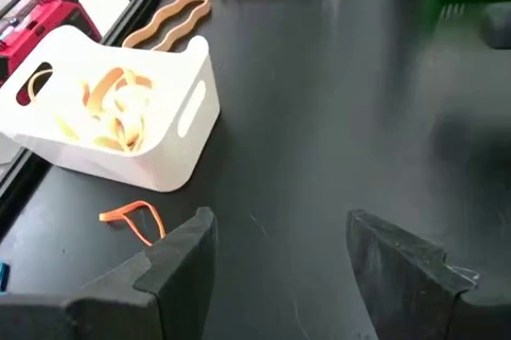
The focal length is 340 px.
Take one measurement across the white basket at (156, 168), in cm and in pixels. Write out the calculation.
True size ≈ 21.1 cm
Edges: (14, 72), (213, 122)
Size in the image = √((213 - 14)² + (122 - 72)²) = 205 px
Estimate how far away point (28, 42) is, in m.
1.386
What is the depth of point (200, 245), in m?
0.082
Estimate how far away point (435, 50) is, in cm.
37.2
